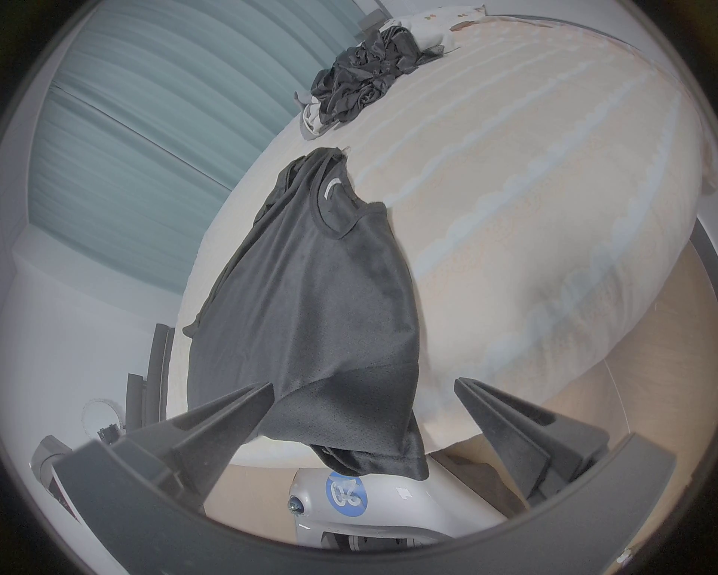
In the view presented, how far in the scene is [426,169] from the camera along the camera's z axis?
162 mm

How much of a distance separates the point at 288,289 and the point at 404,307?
0.14 m

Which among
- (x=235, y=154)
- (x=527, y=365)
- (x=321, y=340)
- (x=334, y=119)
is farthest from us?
(x=235, y=154)

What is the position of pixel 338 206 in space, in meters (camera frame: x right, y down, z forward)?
(-0.023, -0.091, 0.208)

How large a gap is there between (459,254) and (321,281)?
12.3cm

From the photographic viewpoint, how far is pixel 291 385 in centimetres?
15.9

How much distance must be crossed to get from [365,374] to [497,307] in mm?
91

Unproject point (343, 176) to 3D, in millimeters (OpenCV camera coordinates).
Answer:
(-20, -145, 232)

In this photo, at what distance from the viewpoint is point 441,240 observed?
0.432 ft

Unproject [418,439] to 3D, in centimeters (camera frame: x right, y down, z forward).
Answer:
(3.7, 9.3, 9.7)

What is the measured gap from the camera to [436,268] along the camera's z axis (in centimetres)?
12.7

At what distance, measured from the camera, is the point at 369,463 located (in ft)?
0.34

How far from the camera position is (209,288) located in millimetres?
498

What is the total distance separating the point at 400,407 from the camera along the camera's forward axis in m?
0.10

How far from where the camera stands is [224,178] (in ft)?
4.20

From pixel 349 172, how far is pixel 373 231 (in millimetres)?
139

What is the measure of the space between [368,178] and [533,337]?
0.717 ft

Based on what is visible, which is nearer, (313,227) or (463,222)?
(463,222)

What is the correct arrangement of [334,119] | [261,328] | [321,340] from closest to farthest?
[321,340] < [261,328] < [334,119]

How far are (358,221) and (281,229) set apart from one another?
14.9cm

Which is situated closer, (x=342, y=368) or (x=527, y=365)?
(x=527, y=365)

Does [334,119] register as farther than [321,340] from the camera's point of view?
Yes

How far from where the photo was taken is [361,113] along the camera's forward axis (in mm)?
312
